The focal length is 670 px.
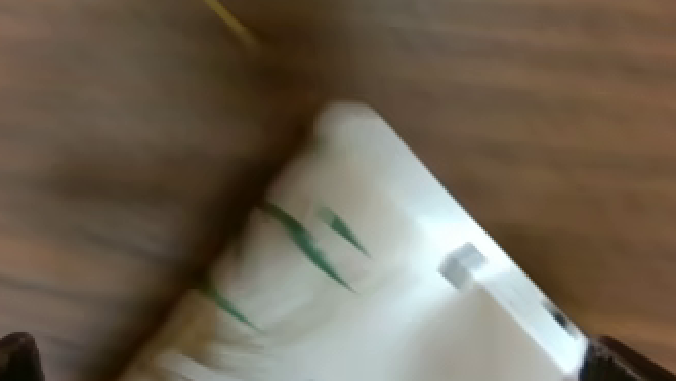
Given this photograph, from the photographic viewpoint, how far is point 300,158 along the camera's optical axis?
132 mm

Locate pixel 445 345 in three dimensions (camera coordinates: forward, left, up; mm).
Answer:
(139, -22, -31)

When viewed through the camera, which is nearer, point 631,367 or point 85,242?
point 631,367

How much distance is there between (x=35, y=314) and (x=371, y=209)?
0.071 m

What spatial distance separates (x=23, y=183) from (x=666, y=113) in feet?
0.428

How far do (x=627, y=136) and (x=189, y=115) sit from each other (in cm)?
8.9

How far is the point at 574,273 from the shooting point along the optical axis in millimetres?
145

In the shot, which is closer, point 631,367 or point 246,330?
point 631,367

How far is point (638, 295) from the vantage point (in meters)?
0.148

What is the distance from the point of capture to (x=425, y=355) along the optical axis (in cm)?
13.9

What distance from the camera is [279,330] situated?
0.134 m

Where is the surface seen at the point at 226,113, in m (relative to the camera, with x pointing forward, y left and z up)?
(0.128, 0.022, 0.015)

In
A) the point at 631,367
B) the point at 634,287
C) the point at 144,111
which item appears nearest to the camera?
the point at 631,367

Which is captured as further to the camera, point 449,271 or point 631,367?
point 449,271

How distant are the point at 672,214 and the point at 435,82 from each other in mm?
59

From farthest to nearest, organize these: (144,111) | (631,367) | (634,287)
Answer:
(634,287)
(144,111)
(631,367)

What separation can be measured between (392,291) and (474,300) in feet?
0.056

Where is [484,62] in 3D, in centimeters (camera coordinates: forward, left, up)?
(13.1, -2.9, 2.6)

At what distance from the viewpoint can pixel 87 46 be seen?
0.400 ft

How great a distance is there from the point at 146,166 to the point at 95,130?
0.012 m

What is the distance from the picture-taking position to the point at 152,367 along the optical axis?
137mm

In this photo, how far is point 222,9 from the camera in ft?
0.404

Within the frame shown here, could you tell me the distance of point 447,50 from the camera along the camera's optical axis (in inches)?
5.12
